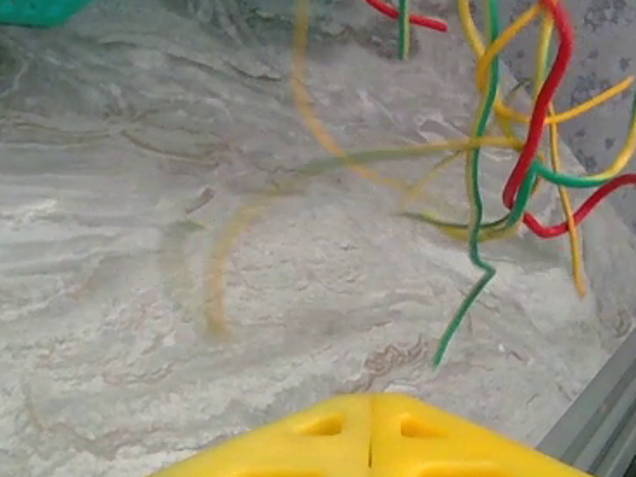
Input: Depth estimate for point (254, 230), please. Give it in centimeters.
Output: 35 cm
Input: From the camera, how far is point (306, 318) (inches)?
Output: 13 in
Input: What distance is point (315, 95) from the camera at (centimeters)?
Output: 45 cm
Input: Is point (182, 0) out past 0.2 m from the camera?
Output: yes
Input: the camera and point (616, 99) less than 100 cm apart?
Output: yes
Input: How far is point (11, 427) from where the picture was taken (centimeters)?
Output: 23 cm
